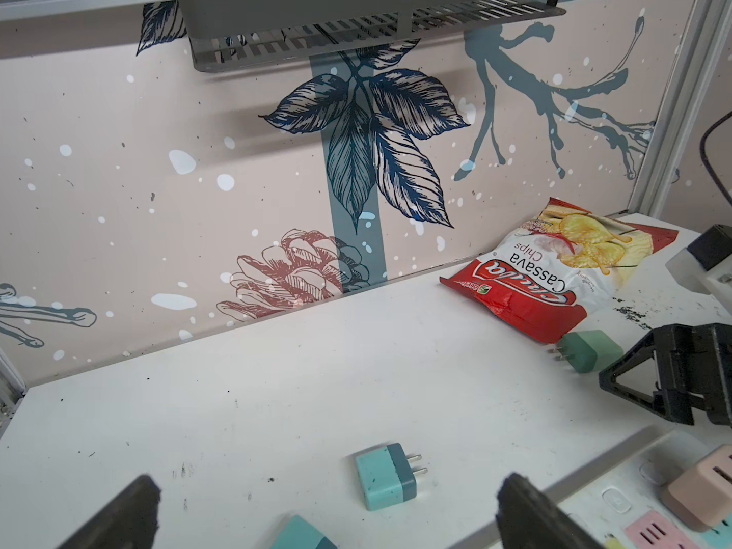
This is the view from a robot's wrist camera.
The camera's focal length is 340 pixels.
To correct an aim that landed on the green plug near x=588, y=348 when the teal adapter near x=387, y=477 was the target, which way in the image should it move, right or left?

Left.

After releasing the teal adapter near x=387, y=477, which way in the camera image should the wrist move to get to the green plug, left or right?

Right.

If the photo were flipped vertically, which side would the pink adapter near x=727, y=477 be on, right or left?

Right.

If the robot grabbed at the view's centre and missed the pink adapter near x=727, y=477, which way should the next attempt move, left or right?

Right.

